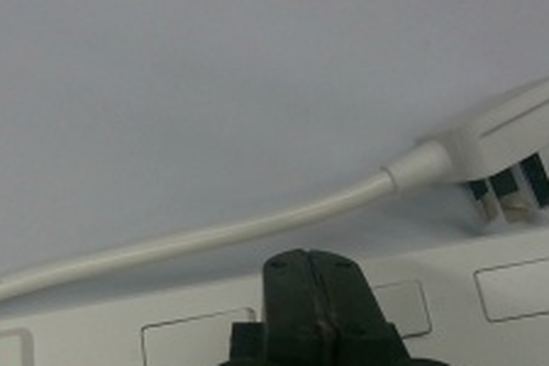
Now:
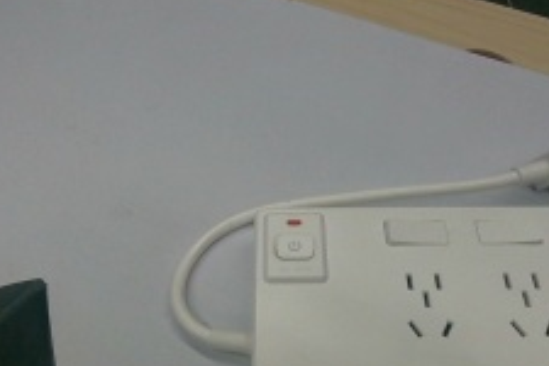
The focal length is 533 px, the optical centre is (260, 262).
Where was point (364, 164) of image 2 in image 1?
[141, 170]
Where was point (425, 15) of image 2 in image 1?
out of view
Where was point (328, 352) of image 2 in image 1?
out of view
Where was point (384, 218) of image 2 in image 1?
[144, 320]
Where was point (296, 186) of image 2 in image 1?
[25, 234]
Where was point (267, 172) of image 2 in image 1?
out of view
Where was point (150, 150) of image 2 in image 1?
out of view
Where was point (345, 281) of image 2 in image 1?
out of view
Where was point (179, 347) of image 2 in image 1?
out of view
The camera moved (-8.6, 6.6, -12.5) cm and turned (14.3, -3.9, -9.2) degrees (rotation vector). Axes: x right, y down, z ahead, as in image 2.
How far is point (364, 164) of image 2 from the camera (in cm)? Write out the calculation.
Match in image 1: (141, 170)
Lens distortion: small
With the camera's turn undone = (141, 170) rotated by (-14.3, 3.9, 9.2) degrees = (185, 289)
Disparity in x = 185 - 364 = -179 px
Pixels from centre = 185 - 260 = -75 px
Depth = (focal length * move right - pixels from centre * move ahead) / disparity = (533 * (-8.6) - (-75) * (-12.5)) / (-179) = (-4583.8 - 937.5) / (-179) = -5521.3 / (-179) = 30.8 cm
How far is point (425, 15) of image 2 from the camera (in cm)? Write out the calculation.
Match in image 1: out of view, so can't triangulate
Depth by eye ≈ 40.2 cm
